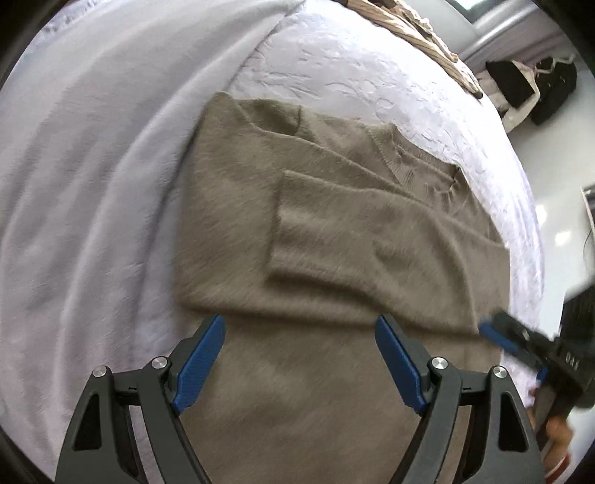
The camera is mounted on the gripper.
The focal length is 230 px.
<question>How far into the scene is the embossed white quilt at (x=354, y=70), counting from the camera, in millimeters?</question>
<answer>256 mm</answer>
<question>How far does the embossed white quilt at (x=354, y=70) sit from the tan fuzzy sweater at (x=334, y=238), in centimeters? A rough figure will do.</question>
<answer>28 cm</answer>
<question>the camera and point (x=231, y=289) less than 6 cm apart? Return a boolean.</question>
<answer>false</answer>
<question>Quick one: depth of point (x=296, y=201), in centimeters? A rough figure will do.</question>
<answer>17 cm</answer>
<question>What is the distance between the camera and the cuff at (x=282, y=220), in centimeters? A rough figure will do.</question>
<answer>16 cm</answer>
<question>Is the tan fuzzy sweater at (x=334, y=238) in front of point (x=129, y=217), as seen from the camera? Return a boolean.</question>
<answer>false</answer>
